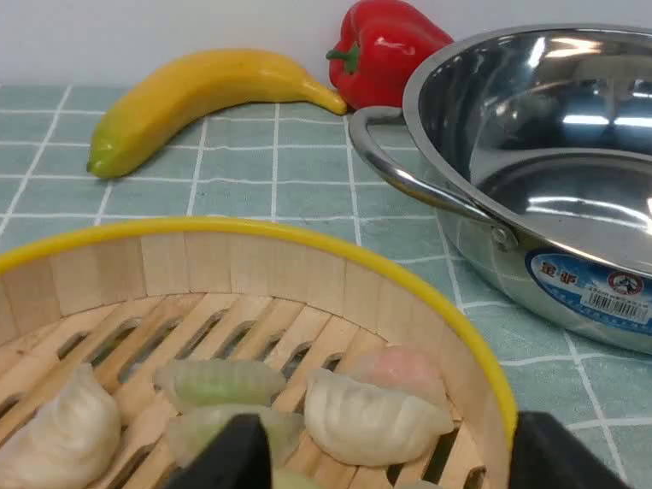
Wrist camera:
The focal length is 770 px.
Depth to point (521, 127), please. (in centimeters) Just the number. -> 47.3
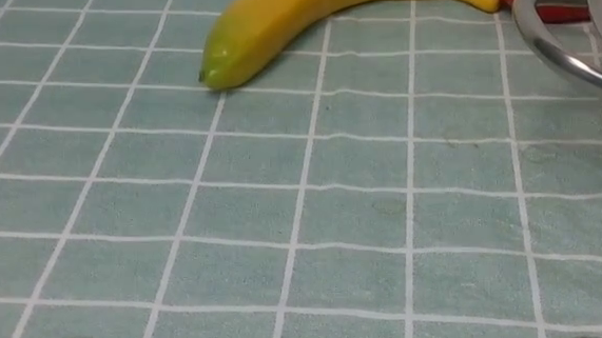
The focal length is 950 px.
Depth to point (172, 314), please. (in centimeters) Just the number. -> 34.4
